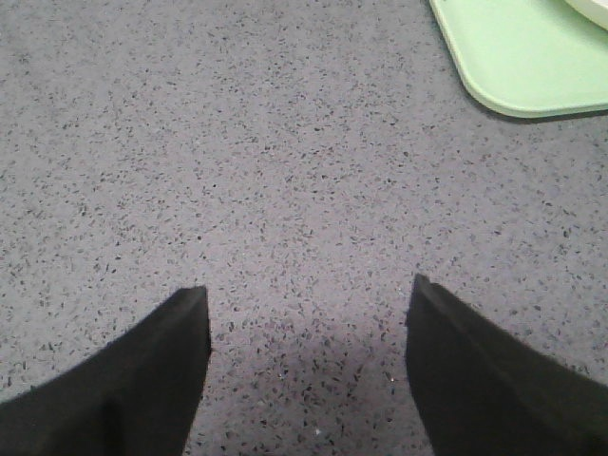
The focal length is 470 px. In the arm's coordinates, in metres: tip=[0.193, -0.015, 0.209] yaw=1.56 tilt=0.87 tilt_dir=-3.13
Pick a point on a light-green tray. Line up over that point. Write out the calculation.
Light-green tray: at (530, 57)
Spot straight below the gripper: (298, 397)
Gap right in the picture ≈ 0.142 m
Gap up in the picture ≈ 0.206 m
Picture right, in the arm's axes = (cos(yaw), sin(yaw)) = (cos(1.56), sin(1.56)) = (0.011, 1.000)
Picture up, in the arm's axes = (-sin(yaw), cos(yaw)) = (-1.000, 0.011)
Move = gap right × picture right + gap up × picture up = 0.142 × (0.011, 1.000) + 0.206 × (-1.000, 0.011) = (-0.204, 0.144) m
Goal = tip + move = (0.193, -0.015) + (-0.204, 0.144) = (-0.011, 0.129) m
Distance to move = √((-0.204)² + 0.144²) = 0.250 m
Lined up already (within 0.02 m)? 0.250 ≥ 0.02, so no
